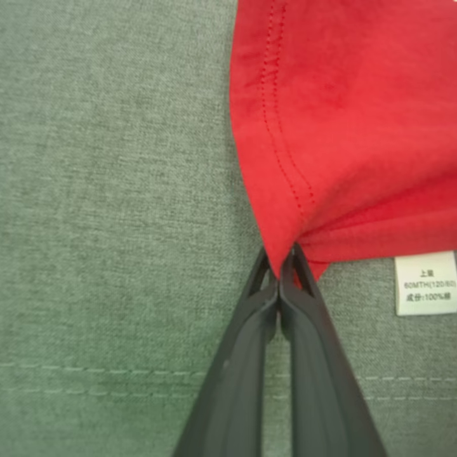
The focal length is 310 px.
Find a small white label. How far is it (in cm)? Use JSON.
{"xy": [428, 286], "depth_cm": 11.2}
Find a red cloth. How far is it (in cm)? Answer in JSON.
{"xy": [442, 129], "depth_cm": 12.7}
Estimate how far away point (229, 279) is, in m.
0.099
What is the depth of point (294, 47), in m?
0.125
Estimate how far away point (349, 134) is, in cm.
11.8
